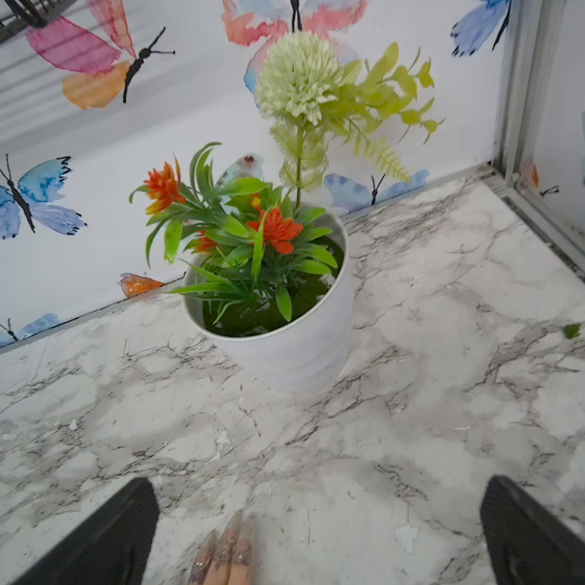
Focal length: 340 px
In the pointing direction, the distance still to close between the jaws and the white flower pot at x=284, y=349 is 12.7 cm.
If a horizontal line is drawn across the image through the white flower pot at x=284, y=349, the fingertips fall below it.
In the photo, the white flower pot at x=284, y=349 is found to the left of the gripper.
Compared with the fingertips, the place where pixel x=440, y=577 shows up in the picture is lower.
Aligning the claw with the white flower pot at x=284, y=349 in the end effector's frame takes 1.8 cm to the left and 3.8 cm down.
